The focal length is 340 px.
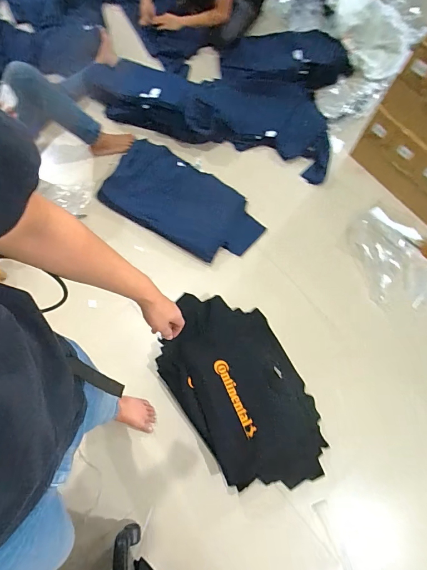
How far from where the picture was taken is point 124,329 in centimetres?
135.4

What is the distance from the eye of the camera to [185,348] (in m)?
1.32

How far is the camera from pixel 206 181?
5.348 feet

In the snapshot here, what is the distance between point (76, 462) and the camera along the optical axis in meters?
1.17

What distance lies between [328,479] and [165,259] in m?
1.07

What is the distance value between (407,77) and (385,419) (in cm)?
146.4

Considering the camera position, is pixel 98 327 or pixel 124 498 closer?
pixel 124 498

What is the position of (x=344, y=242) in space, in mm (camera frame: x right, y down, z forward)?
(628, -203, 1609)

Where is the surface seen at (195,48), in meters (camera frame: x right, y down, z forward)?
(-0.114, -1.534, 2.183)

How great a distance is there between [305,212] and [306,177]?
205 mm

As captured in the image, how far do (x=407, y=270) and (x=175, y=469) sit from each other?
1262 mm

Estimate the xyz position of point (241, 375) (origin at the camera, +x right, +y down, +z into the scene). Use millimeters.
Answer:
(109, 351, 1307)

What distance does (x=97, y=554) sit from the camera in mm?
1098

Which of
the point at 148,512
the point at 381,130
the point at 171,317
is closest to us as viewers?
the point at 171,317

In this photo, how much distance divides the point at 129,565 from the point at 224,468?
40.2 centimetres

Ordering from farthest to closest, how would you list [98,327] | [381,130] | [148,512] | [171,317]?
[381,130]
[98,327]
[148,512]
[171,317]

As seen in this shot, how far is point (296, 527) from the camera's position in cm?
117.5

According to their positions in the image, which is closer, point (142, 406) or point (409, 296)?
point (142, 406)

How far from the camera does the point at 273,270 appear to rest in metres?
1.57

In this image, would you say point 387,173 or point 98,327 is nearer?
point 98,327

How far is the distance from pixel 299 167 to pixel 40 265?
1.62 metres

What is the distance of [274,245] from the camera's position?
1.62 m

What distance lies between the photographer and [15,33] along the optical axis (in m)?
2.03
